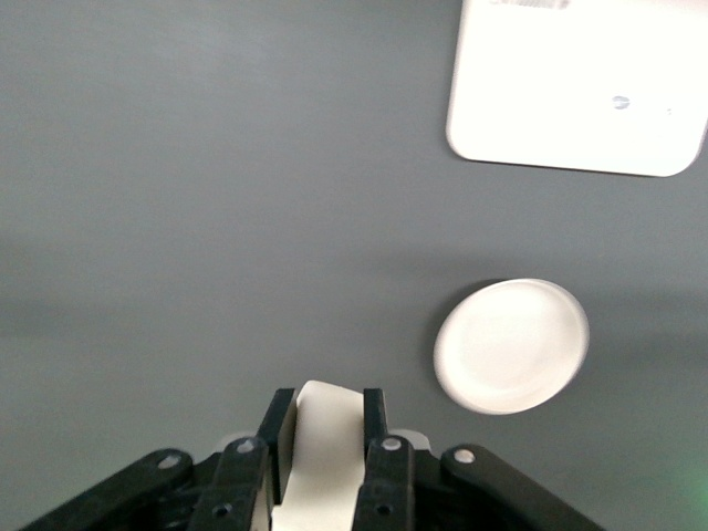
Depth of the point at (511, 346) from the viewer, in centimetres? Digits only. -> 58.5
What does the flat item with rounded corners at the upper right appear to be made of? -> It appears to be made of smooth plastic.
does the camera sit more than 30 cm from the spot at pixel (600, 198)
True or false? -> true
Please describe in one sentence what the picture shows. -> A black gripper holds a pale object above a plain grey surface, on which a white round object and a white flat item with rounded corners are lying.
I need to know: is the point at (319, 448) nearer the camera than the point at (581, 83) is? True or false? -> true
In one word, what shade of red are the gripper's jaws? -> Black
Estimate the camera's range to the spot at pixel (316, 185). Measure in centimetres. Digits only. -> 51.5
